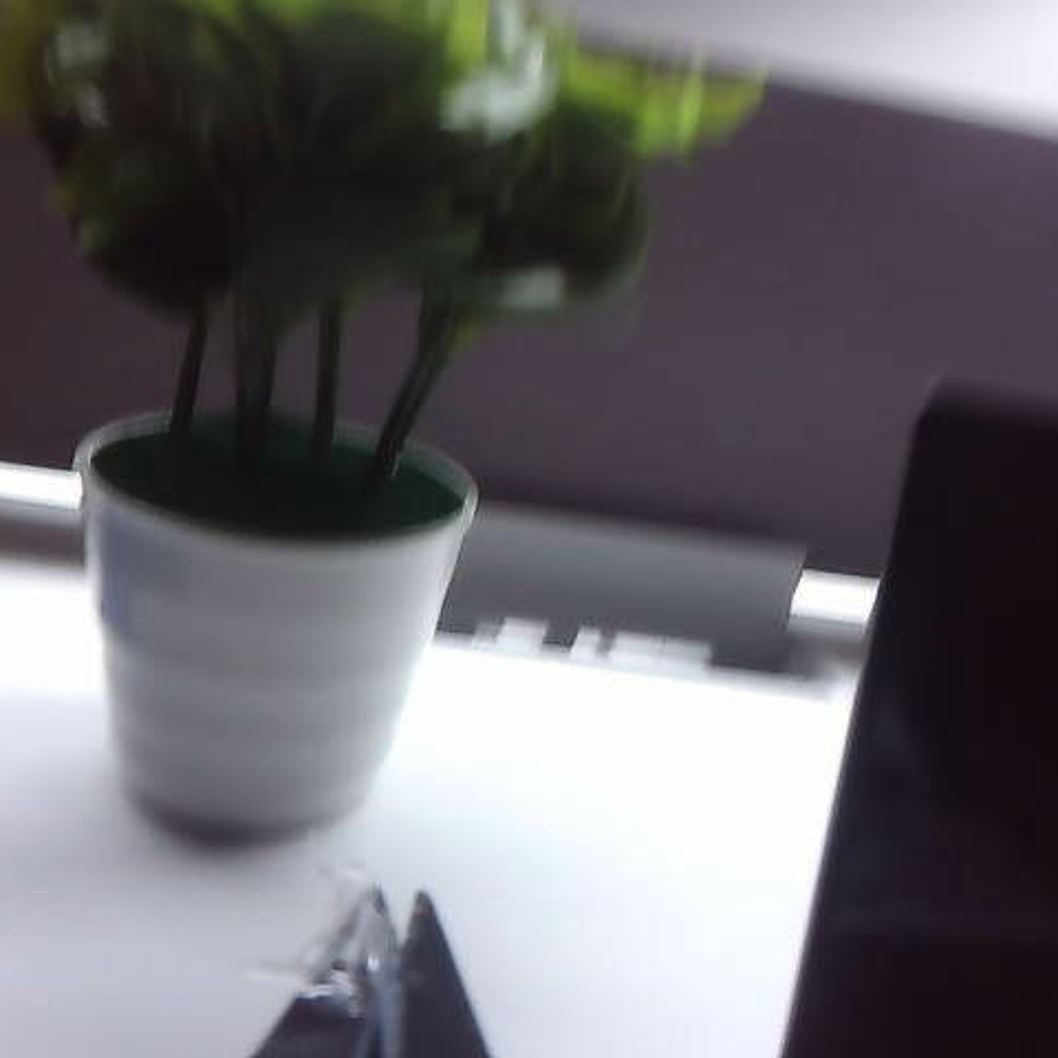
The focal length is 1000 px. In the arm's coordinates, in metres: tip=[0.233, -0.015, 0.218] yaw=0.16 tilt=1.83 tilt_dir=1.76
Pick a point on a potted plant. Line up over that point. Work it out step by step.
Potted plant: pixel (274, 640)
Where the gripper would land: below the picture
Offset right in the picture ≈ -0.060 m
Offset up in the picture ≈ 0.262 m
Picture right, in the arm's axes = (cos(yaw), sin(yaw)) = (cos(0.16), sin(0.16)) = (0.987, 0.159)
Picture up, in the arm's axes = (-sin(yaw), cos(yaw)) = (-0.159, 0.987)
Move = offset right × picture right + offset up × picture up = -0.060 × (0.987, 0.159) + 0.262 × (-0.159, 0.987) = (-0.101, 0.249) m
Goal = tip + move = (0.233, -0.015) + (-0.101, 0.249) = (0.132, 0.234) m
Length of the move = √((-0.101)² + 0.249²) = 0.269 m
Already lined up (within 0.02 m)? 0.269 ≥ 0.02, so no
